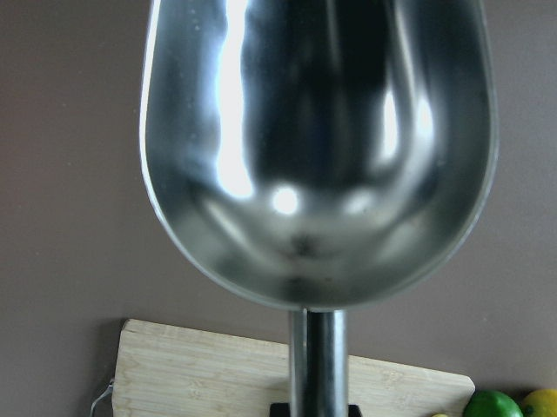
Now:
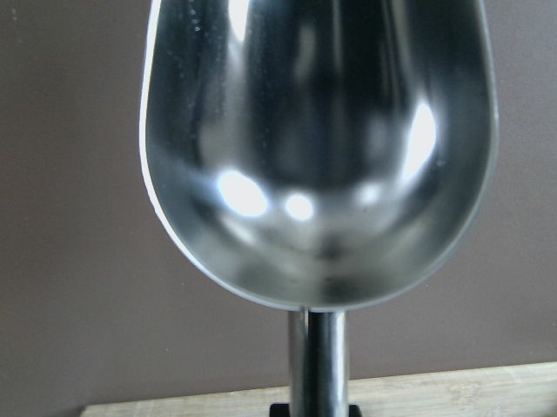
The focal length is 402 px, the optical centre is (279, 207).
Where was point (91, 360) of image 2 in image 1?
[143, 287]
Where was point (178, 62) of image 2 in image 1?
moved
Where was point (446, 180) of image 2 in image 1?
moved
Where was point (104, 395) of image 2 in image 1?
[143, 314]
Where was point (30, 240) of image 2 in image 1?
[131, 193]
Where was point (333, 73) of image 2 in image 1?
moved
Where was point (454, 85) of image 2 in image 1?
moved
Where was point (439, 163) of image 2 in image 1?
moved
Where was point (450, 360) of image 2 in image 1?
[388, 354]
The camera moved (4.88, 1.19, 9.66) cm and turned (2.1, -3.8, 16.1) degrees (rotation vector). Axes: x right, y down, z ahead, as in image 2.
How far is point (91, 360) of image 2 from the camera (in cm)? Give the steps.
Match in image 1: (143, 287)
Lens distortion: small
With the camera's turn undone = (143, 287) rotated by (-2.1, 3.8, -16.1) degrees = (200, 331)
Shift in x = 200 - 91 = 109 px
Pixels from centre = 200 - 279 = -79 px
Depth = (focal length * move right - pixels from centre * move ahead) / shift = (402 * 4.88 - (-79) * 9.66) / 109 = (1961.76 - (-763.14)) / 109 = 2724.9 / 109 = 25.0 cm
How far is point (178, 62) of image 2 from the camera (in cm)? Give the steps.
Match in image 1: it moved, so can't triangulate
Estimated depth ~ 12.5 cm
